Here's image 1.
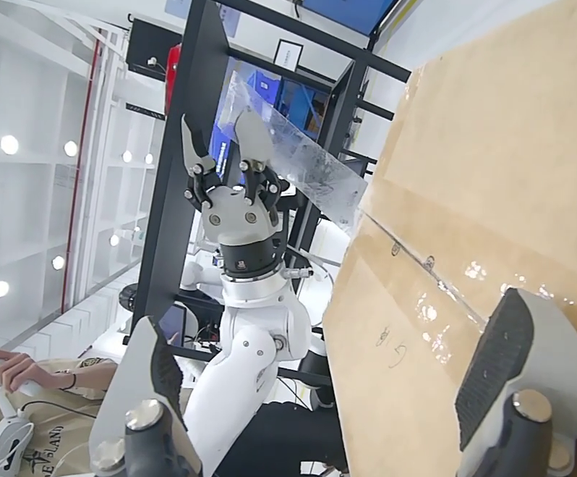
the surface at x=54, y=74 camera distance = 4.8 m
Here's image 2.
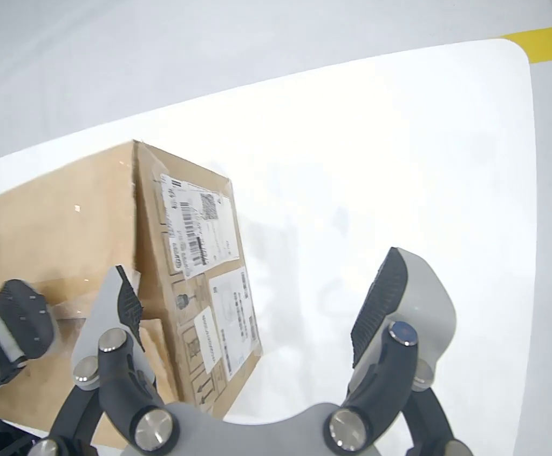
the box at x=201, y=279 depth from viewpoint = 0.2 m
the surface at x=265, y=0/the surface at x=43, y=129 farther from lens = the surface at x=43, y=129
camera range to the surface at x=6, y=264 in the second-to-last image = 4.5 m
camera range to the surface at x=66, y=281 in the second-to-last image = 5.6 m
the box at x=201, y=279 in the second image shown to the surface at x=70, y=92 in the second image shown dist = 1.5 m
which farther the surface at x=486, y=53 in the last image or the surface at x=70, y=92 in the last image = the surface at x=70, y=92 in the last image
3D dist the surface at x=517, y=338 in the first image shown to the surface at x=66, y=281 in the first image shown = 6.5 m
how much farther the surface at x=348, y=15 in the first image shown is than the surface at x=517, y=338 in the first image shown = 3.9 m
